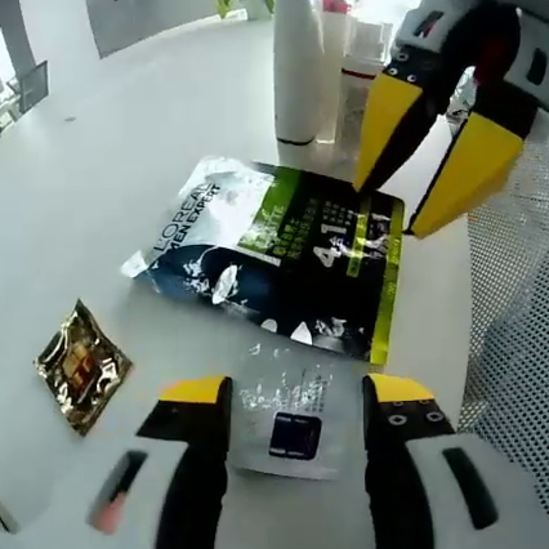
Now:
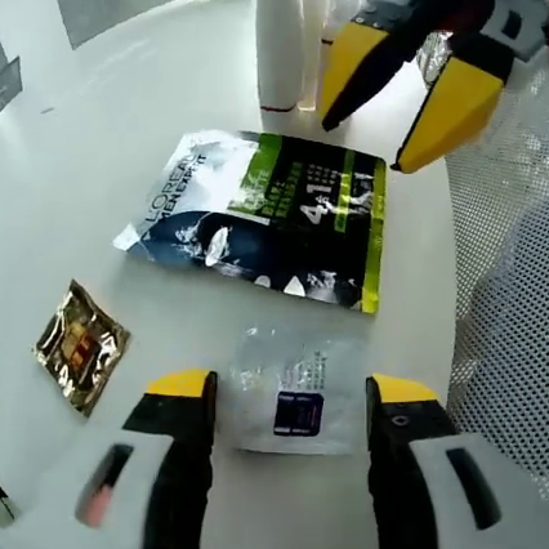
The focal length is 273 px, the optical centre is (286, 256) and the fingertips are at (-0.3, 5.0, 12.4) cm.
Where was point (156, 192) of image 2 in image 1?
[167, 220]
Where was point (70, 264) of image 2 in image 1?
[77, 284]
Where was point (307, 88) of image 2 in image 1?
[326, 120]
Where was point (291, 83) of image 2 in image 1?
[310, 114]
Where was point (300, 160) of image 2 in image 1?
[317, 197]
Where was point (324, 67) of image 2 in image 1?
[344, 100]
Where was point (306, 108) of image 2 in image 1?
[324, 141]
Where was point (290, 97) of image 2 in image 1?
[309, 129]
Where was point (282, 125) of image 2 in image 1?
[299, 159]
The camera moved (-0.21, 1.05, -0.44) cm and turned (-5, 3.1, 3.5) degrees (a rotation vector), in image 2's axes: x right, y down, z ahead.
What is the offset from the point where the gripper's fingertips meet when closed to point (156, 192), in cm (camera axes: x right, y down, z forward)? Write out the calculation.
Same point in image 1: (167, 220)
Lens distortion: too large to triangulate
Depth by eye: about 17.3 cm
Right of the camera: about -9.2 cm
Down from the camera: about -4.5 cm
From the fingertips = (right, down, depth) - fingertips = (-9.2, -4.5, 17.3) - (-0.3, 5.0, 12.4) = (-8.9, -9.5, 4.9) cm
Between the fingers? no
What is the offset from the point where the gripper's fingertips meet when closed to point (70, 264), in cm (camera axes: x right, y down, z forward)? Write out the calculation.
Same point in image 1: (77, 284)
Lens distortion: too large to triangulate
Depth by eye: about 14.9 cm
Right of the camera: about -15.5 cm
Down from the camera: about 0.6 cm
From the fingertips = (right, down, depth) - fingertips = (-15.5, 0.6, 14.9) - (-0.3, 5.0, 12.4) = (-15.2, -4.4, 2.5) cm
Between the fingers? no
